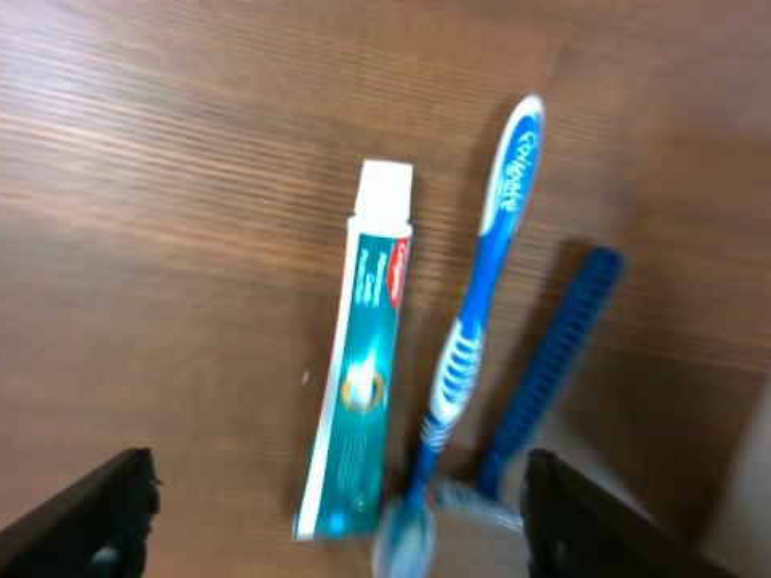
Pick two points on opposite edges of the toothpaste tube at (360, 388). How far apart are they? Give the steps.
Real span ~ 13.8 cm
Edge pixels: (334, 537), (400, 164)
Span in pixels = sqrt((400 - 334)**2 + (537 - 164)**2) = 379 px
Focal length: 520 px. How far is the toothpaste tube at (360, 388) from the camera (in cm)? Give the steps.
Distance = focal length * real span / span in pixels = 520 * 13.8 / 379 = 18.9 cm
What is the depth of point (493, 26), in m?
0.17
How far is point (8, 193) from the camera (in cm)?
17.5
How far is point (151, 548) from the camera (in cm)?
20.7
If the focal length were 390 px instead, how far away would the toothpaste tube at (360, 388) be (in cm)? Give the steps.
Distance = focal length * real span / span in pixels = 390 * 13.8 / 379 = 14.2 cm
